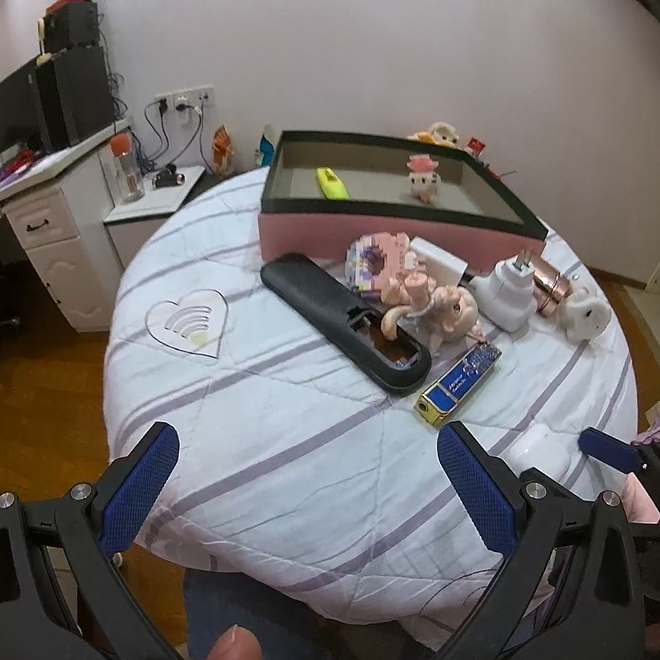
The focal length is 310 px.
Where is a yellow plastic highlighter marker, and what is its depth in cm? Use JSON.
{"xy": [333, 189], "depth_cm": 31.8}
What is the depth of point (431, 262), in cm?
22.3
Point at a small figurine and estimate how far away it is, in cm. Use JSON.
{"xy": [424, 179], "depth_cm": 32.1}
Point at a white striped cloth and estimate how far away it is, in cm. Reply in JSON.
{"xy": [308, 482], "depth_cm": 14.9}
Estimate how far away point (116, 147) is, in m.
0.757
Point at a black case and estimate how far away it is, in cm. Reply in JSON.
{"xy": [336, 312], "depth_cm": 21.0}
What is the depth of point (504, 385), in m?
0.186
